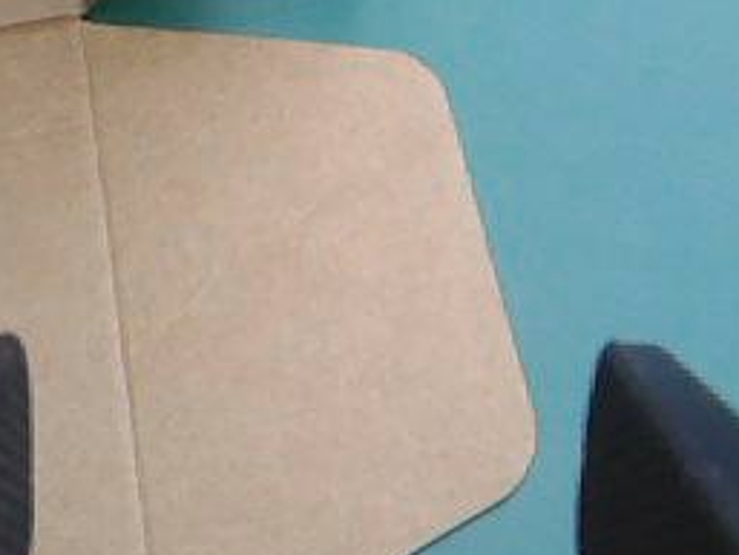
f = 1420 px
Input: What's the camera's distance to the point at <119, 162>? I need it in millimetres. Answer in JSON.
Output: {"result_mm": 367}
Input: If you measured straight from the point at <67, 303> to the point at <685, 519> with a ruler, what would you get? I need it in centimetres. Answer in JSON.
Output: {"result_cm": 27.3}
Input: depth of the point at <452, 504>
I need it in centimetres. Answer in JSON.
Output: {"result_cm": 34.5}
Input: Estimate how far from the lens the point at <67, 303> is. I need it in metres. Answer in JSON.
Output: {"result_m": 0.355}
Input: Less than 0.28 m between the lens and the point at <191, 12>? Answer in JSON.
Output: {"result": false}
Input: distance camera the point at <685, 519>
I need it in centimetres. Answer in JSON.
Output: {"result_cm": 10.0}
